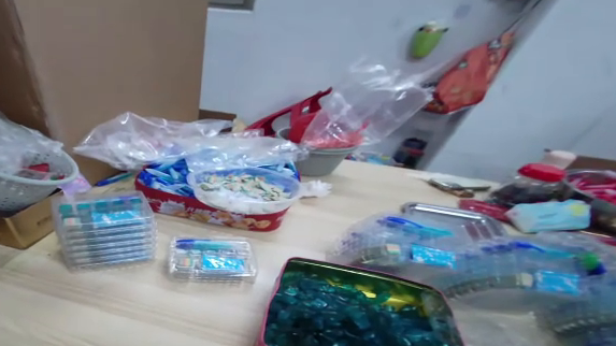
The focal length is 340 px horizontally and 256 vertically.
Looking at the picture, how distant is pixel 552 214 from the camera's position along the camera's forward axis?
3.291 ft

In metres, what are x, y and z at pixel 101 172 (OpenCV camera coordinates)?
(-0.491, -0.026, 0.767)

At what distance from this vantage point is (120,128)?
0.733 m

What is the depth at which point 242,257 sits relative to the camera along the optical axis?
1.874 feet

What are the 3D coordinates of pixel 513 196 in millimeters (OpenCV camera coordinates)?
(527, 107, 1156)

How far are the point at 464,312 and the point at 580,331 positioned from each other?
6.93 inches

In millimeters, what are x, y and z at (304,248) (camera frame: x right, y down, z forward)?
(2, 191, 685)

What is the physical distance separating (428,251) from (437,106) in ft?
4.833

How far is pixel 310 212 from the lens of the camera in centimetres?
85.0

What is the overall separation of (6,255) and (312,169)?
2.703ft

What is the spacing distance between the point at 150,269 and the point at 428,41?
6.229 feet

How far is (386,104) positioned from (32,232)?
0.957 meters

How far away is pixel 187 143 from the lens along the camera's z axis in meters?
0.880

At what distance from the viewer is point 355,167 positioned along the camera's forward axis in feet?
4.039

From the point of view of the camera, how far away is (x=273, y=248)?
26.14 inches

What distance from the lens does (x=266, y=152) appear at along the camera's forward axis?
87.8 centimetres

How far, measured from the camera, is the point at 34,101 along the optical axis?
1.893 feet

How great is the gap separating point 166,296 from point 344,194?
0.653 metres
